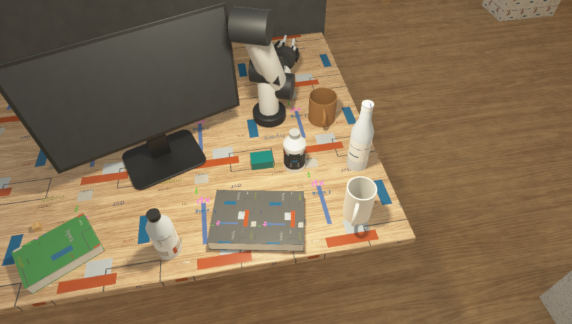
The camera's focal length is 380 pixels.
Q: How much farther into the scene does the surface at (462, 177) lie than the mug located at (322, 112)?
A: 91.9 centimeters
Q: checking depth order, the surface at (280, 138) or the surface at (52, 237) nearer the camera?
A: the surface at (52, 237)
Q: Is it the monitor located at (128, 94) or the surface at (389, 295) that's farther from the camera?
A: the surface at (389, 295)
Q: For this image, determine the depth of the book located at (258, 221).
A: 97.7 centimeters
